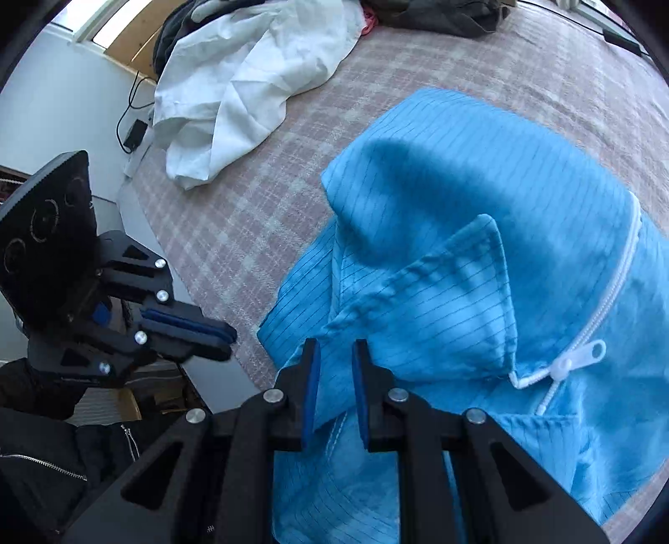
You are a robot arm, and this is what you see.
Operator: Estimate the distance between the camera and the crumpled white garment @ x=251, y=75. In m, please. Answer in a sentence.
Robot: The camera sees the crumpled white garment @ x=251, y=75 at a depth of 0.180 metres.
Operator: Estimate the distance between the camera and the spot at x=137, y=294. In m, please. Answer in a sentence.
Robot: The camera sees the spot at x=137, y=294 at a depth of 0.115 metres.
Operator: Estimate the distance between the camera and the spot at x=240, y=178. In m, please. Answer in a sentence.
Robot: The camera sees the spot at x=240, y=178 at a depth of 0.231 metres.
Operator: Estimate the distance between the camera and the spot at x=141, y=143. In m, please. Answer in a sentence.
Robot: The camera sees the spot at x=141, y=143 at a depth of 0.403 metres.
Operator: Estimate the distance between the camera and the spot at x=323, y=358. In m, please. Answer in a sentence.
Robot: The camera sees the spot at x=323, y=358 at a depth of 0.125 metres.
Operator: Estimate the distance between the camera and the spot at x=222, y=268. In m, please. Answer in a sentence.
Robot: The camera sees the spot at x=222, y=268 at a depth of 0.222 metres.
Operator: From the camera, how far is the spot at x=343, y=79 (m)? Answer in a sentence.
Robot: In this image, the depth of the spot at x=343, y=79 is roughly 0.198 metres.
